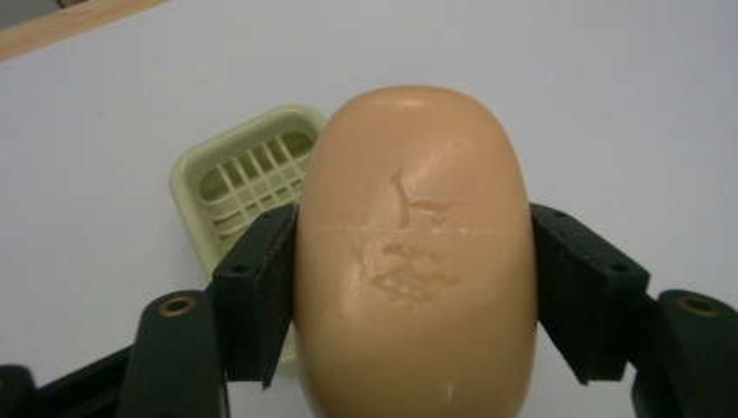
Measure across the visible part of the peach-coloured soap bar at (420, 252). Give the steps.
Actual size ≈ 5.2 cm
Edge pixels: (296, 252), (533, 252)
Size in pixels = 533 - 296 = 237 px
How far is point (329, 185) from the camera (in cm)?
8.5
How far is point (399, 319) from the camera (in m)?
0.073
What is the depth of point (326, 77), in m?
0.258
